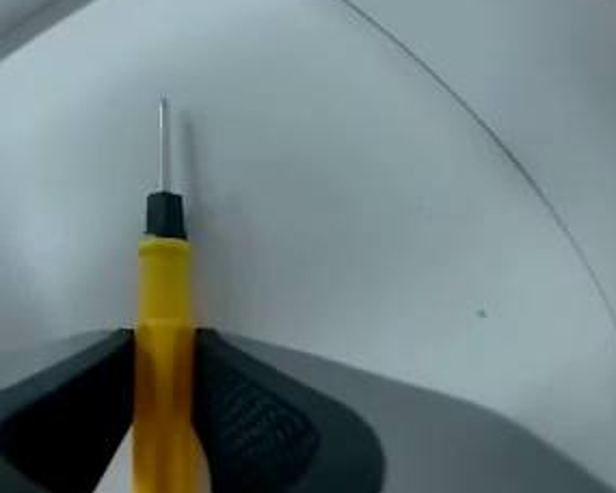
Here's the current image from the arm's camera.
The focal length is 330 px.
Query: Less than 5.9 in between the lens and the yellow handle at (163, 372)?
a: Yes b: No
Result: a
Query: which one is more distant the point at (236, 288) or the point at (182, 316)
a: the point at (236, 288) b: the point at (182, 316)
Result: a
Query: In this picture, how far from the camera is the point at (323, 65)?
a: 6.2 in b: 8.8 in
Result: a
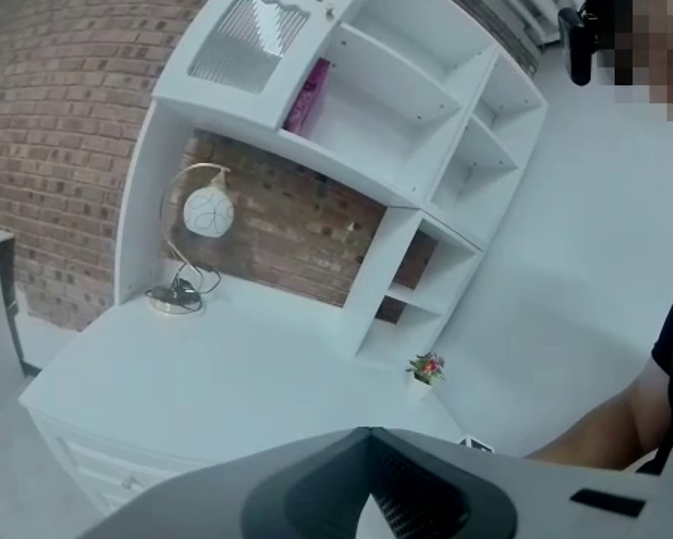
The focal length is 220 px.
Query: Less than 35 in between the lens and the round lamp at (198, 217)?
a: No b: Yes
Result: b
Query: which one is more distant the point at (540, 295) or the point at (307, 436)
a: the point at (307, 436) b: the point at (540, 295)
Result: b
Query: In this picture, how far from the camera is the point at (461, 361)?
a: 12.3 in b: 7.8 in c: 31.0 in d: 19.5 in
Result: c
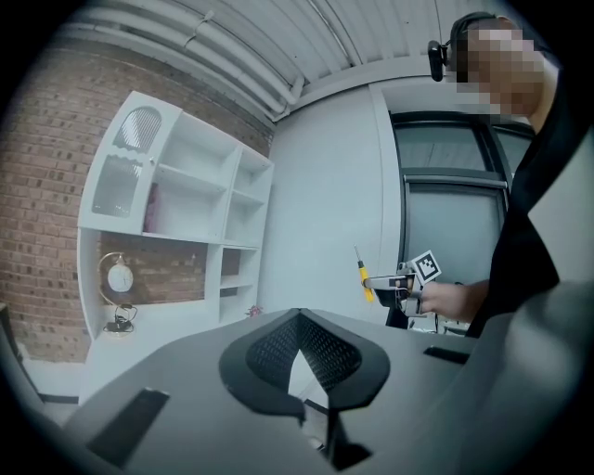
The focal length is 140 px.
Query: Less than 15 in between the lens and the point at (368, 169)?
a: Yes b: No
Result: b
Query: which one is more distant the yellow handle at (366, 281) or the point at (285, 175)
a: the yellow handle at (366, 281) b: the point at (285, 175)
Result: b
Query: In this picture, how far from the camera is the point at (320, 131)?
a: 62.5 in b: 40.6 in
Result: b
